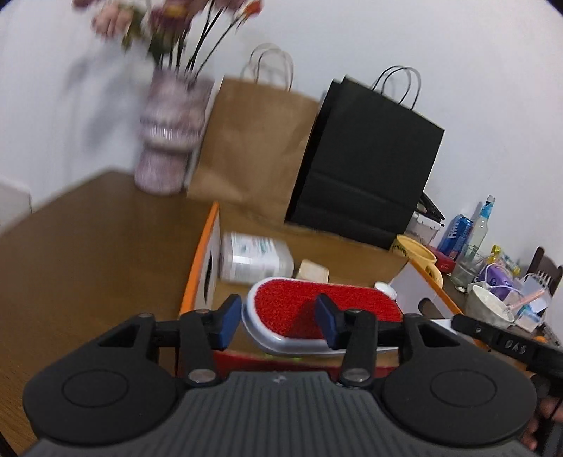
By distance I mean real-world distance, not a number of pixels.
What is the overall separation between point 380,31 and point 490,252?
31.65 inches

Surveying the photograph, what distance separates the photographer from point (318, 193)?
49.8cm

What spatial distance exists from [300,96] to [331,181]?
183 millimetres

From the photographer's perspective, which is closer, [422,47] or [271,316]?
[271,316]

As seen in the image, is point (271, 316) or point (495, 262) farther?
point (495, 262)

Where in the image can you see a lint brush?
(352, 302)

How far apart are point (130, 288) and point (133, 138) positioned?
1.456ft

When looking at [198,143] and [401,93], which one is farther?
[401,93]

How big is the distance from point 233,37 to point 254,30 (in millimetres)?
47

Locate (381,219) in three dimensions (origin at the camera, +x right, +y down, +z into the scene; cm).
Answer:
(21.1, -3.3, 52.5)

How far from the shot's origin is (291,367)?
13.7 cm

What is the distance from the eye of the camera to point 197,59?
0.459 m

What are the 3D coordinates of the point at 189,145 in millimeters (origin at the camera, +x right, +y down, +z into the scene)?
(-174, -170, 457)

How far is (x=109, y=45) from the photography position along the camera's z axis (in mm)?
407

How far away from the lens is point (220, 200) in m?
0.515

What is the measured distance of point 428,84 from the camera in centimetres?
50.6

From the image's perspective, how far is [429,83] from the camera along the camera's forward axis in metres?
0.504

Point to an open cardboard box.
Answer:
(204, 260)

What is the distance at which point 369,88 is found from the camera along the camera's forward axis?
42.6 cm
